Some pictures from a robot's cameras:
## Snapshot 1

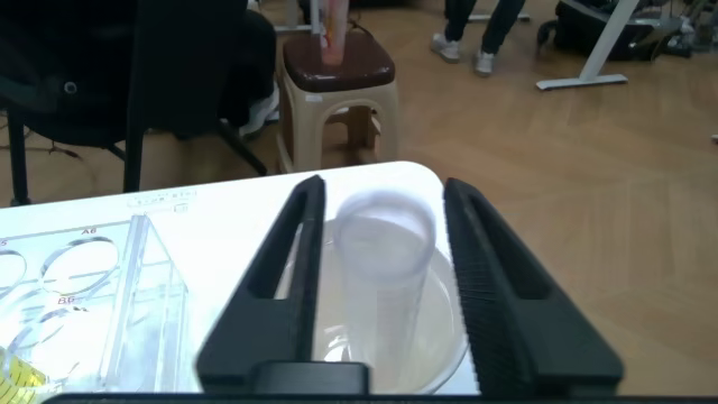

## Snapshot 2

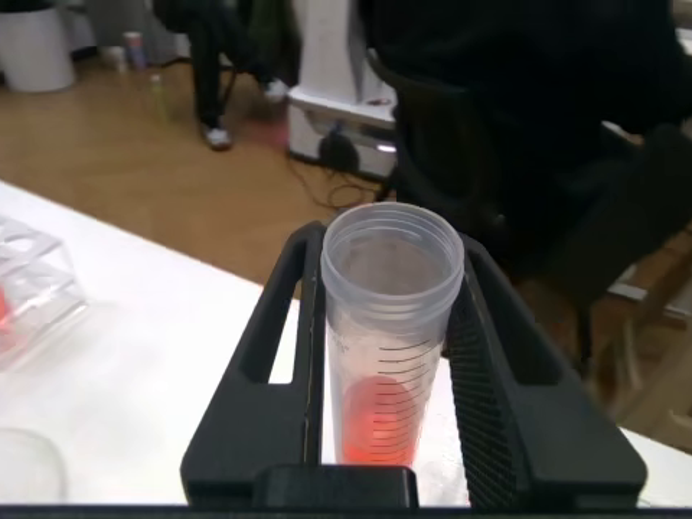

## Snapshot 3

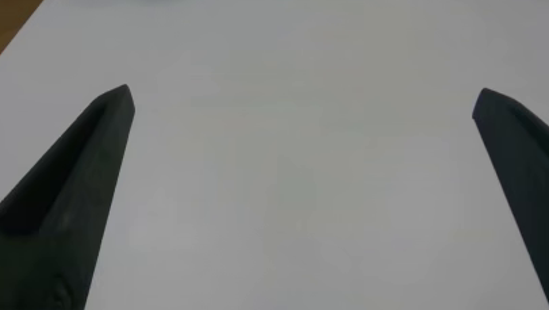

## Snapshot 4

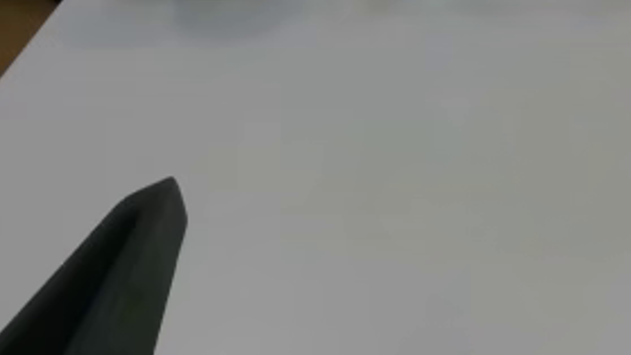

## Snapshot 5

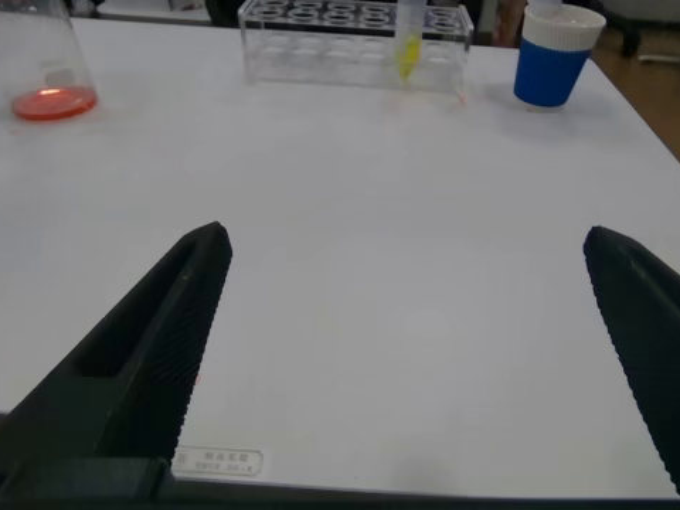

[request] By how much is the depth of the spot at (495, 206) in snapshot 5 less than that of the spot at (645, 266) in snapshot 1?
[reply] 78.2 centimeters
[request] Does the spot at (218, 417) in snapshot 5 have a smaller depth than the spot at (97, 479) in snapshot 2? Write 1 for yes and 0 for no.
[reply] 1
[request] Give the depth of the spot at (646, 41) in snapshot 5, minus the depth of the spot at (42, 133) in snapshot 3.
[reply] 253.4 centimeters
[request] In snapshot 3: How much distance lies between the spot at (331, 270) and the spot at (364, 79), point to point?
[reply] roughly 17.0 centimeters
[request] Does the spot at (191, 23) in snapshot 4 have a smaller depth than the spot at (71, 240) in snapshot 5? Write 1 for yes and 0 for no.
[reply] 0
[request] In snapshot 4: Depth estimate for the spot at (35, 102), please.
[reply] roughly 43.7 centimeters
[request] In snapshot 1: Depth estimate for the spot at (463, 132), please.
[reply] roughly 158.3 centimeters
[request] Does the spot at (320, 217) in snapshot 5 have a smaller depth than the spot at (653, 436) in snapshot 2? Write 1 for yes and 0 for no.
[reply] 1
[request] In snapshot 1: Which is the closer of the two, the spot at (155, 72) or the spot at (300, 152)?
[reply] the spot at (155, 72)
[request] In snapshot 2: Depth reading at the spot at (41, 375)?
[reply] roughly 34.9 centimeters
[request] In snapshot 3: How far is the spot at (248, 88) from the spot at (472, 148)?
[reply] roughly 17.0 centimeters
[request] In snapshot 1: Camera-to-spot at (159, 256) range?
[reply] roughly 23.6 centimeters
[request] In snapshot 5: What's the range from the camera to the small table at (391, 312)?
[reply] roughly 28.1 centimeters
